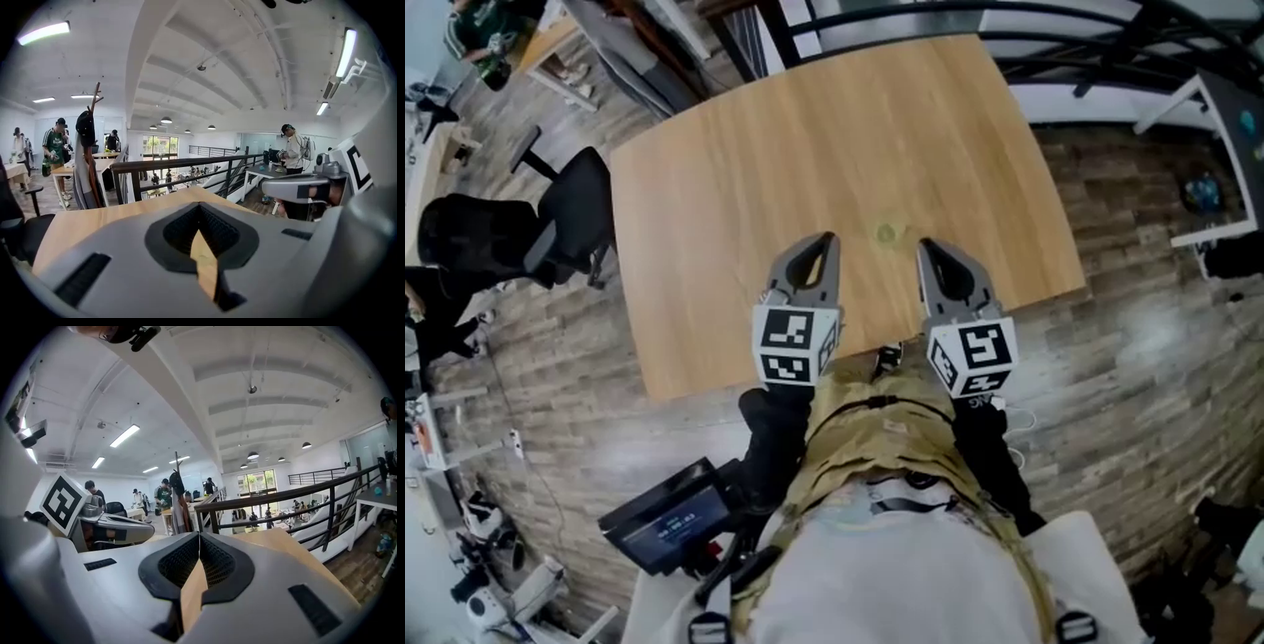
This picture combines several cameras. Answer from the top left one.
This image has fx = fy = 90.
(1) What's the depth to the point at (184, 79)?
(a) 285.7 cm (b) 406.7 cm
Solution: (a)
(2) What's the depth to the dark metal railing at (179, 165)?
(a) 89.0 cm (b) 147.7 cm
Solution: (a)
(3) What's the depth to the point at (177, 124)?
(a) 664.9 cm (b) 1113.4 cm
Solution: (a)
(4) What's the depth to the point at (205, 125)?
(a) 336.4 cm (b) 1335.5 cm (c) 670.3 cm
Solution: (c)
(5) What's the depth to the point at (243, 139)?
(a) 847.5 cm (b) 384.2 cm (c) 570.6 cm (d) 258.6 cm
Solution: (c)
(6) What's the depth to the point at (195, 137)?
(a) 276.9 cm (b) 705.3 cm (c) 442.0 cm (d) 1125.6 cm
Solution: (b)
